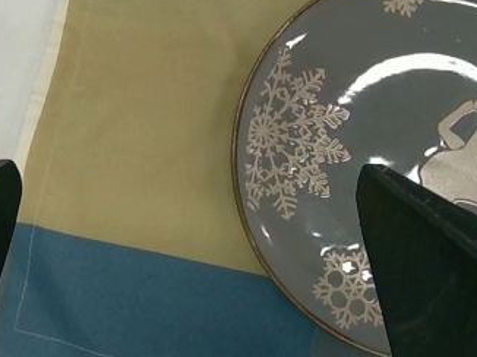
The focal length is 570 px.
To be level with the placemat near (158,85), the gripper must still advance 14 centimeters.
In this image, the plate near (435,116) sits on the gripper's right.
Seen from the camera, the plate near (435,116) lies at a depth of 32 centimeters.
